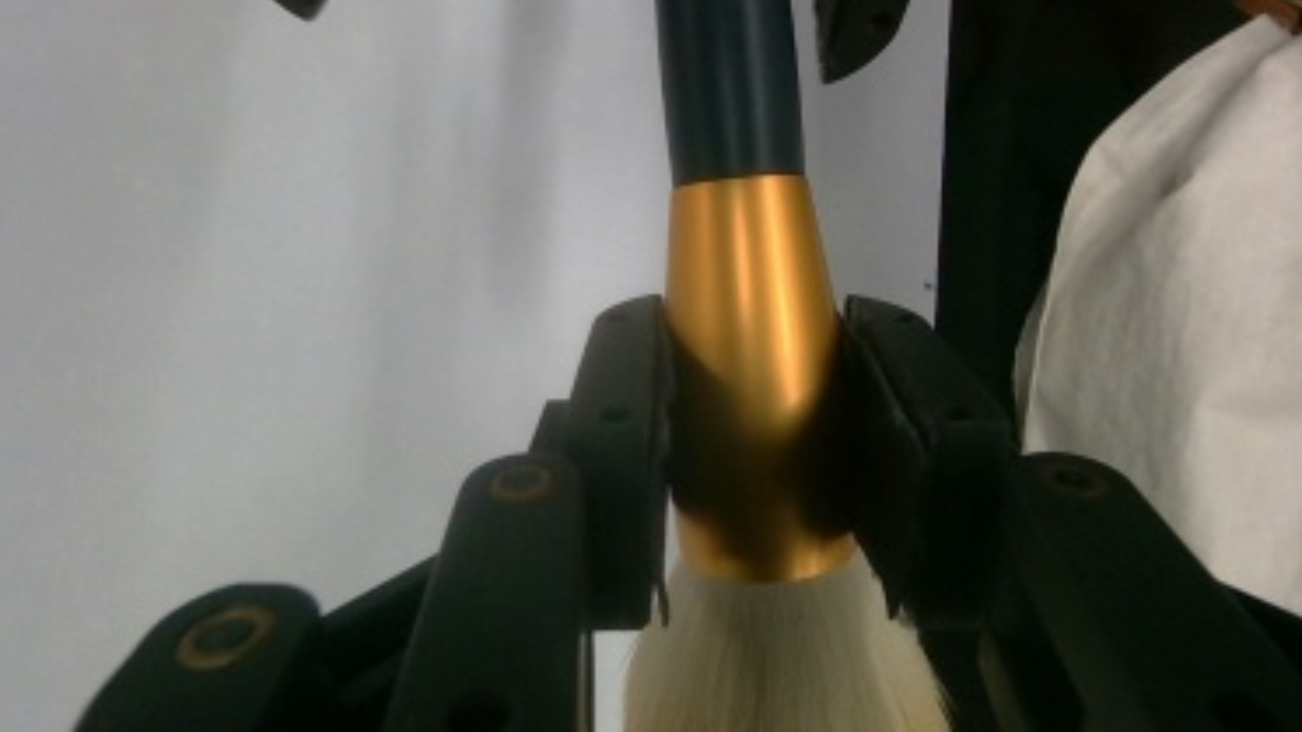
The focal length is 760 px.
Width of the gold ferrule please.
16 mm.

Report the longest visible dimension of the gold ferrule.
42 mm.

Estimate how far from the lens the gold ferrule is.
79 mm.

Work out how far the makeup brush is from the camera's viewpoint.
78 mm.

